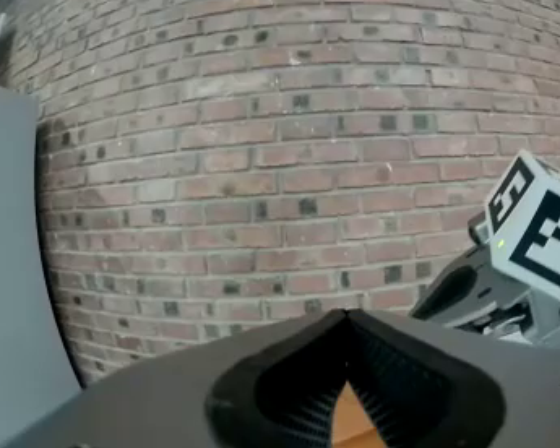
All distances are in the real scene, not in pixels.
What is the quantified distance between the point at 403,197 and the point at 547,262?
0.435 meters

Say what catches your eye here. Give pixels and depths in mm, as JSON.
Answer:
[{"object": "container", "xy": [343, 416], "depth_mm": 353}]

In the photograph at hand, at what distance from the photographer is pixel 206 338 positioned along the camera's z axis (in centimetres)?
62.9

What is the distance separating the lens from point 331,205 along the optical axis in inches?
20.94

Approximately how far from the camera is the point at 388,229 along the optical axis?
0.518m

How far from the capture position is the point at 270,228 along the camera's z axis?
22.11 inches

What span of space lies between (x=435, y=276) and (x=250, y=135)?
1.818ft

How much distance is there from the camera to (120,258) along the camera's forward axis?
0.644m

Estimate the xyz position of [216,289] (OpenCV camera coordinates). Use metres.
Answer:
(-0.155, 0.159, 0.606)

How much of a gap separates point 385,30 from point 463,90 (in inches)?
9.91

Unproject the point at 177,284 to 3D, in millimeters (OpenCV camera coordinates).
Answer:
(-259, 154, 622)

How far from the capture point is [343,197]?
1.723 feet

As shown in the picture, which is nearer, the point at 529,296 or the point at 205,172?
the point at 529,296

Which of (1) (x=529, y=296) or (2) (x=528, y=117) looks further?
(2) (x=528, y=117)

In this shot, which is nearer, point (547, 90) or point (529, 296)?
point (529, 296)

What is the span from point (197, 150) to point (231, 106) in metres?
0.130

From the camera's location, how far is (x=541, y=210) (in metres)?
0.092

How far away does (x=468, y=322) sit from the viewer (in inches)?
5.75
